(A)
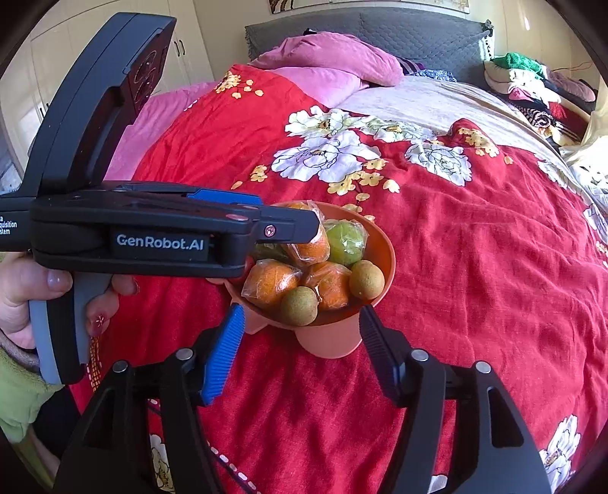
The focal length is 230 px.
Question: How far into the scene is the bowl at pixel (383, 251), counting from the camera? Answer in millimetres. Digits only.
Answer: 185

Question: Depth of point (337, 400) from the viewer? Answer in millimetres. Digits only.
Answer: 125

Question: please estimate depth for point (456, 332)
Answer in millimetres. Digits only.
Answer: 134

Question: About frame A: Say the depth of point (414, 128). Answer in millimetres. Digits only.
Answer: 387

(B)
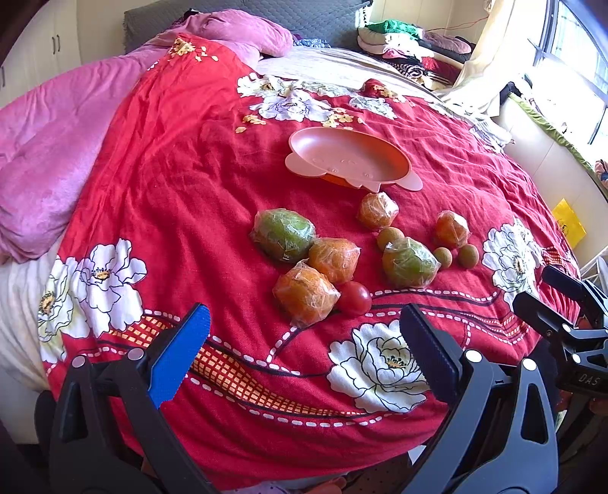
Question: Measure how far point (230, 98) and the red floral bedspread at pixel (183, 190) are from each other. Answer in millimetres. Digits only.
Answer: 287

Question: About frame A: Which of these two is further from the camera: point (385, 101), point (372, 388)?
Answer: point (385, 101)

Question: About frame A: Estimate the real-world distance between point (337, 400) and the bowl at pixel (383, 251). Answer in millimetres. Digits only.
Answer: 121

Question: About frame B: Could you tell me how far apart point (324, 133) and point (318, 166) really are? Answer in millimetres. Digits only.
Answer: 66

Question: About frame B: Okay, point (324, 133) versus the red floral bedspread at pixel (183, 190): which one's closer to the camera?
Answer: red floral bedspread at pixel (183, 190)

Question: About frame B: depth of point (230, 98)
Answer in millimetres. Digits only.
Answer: 396

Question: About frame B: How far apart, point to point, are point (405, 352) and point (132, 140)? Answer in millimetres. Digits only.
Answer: 407

